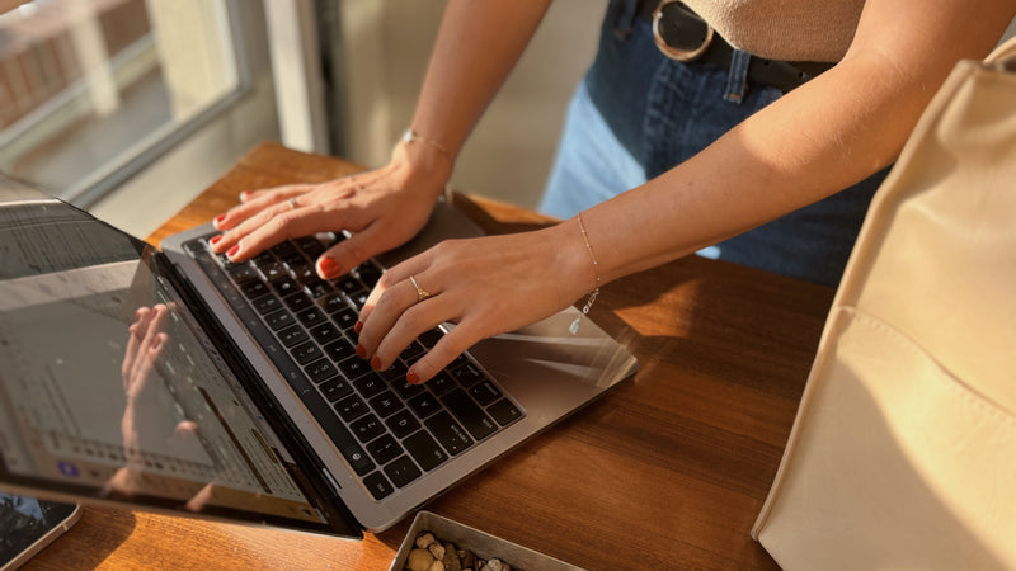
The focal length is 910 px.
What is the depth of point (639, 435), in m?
0.618
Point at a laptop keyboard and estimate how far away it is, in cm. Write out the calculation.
Pixel: (344, 380)
Opposite edges: (194, 240), (459, 453)
Size in the image = √((459 - 194)² + (453 - 240)²) = 340 px
Physical size ≈ 23.0 cm
Depth = focal length · physical size / size in the image = 910 · 23.0 / 340 = 61.6 cm
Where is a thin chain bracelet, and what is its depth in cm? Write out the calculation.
Pixel: (594, 273)
Opposite edges: (578, 331), (581, 212)
Size in the image = √((581 - 578)² + (331 - 212)²) = 119 px
Physical size ≈ 8.8 cm
Depth = focal length · physical size / size in the image = 910 · 8.8 / 119 = 67.3 cm
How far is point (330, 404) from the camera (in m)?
0.597
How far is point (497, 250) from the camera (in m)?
0.656
